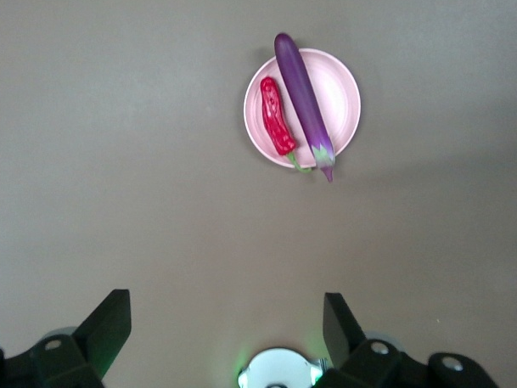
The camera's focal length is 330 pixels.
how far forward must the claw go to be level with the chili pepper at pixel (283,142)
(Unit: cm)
41.0 cm from the fingertips.
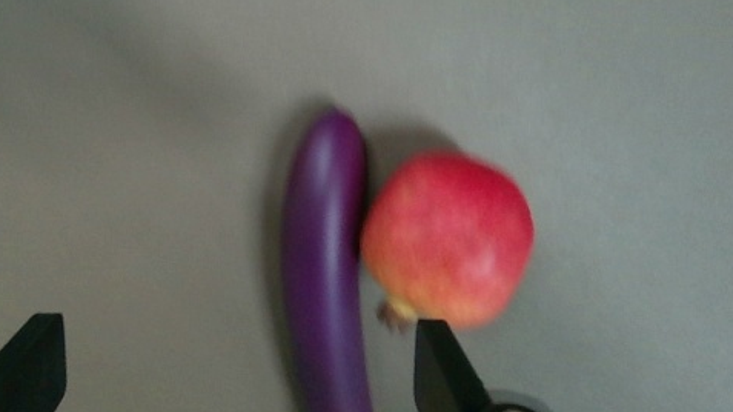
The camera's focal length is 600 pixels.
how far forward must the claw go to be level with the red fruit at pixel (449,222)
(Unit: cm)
8.4 cm from the fingertips.
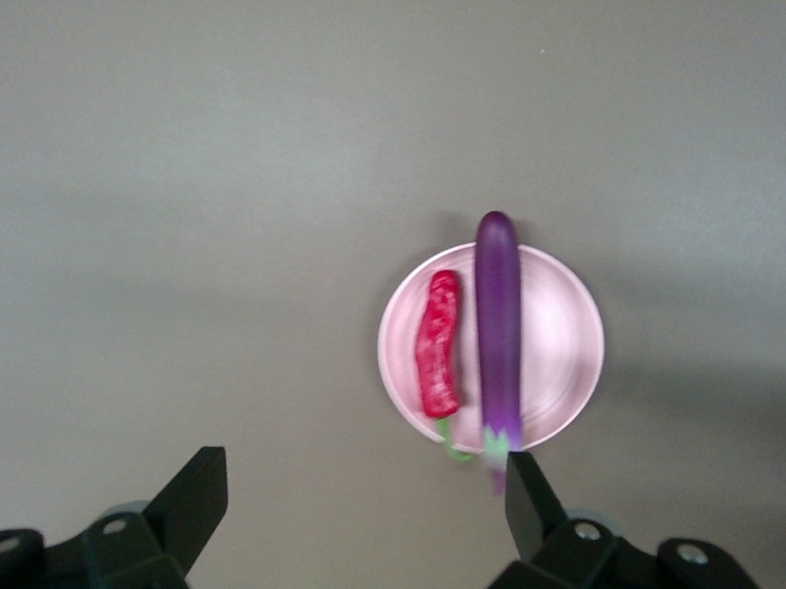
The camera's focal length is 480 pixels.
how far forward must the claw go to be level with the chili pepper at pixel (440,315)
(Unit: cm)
25.7 cm from the fingertips.
